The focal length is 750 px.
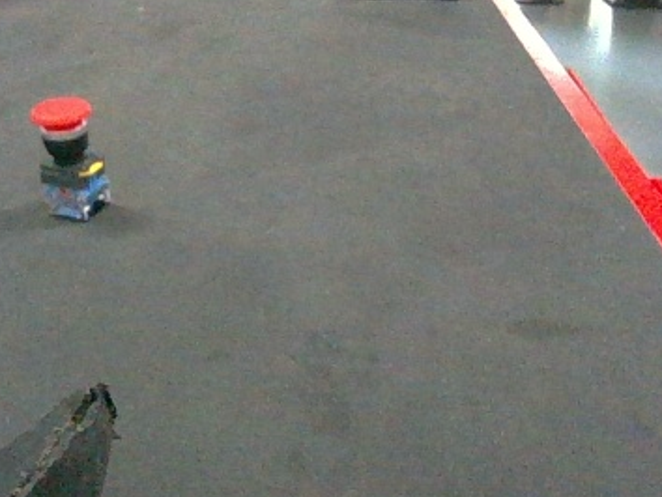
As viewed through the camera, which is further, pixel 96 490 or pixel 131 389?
pixel 131 389

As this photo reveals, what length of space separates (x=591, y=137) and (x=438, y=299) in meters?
0.315

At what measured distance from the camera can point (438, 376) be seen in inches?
15.67

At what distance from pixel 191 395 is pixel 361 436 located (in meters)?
0.090

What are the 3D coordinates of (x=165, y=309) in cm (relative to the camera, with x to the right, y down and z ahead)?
(-9.8, 3.6, 44.5)

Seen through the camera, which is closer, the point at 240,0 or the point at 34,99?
the point at 34,99

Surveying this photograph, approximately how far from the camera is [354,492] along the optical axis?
0.334 m

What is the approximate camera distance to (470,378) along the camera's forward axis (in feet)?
1.302

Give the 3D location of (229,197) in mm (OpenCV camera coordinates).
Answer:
(-77, -39, 568)

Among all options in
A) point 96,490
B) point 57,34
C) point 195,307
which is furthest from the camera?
point 57,34

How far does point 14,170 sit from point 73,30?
0.413 meters

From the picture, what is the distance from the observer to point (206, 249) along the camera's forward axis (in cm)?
50.4

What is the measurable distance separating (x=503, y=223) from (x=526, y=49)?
437 millimetres

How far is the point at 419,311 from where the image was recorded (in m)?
0.448

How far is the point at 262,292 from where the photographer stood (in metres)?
0.461

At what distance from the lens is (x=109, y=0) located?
3.527ft

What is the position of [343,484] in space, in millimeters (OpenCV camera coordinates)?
(5, 106, 337)

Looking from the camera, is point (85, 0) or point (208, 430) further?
point (85, 0)

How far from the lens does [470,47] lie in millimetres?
905

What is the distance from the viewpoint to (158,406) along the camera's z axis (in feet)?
1.241

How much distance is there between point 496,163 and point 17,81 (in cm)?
50.6

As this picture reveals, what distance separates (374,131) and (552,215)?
0.655 feet

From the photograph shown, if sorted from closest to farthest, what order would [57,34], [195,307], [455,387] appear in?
[455,387]
[195,307]
[57,34]
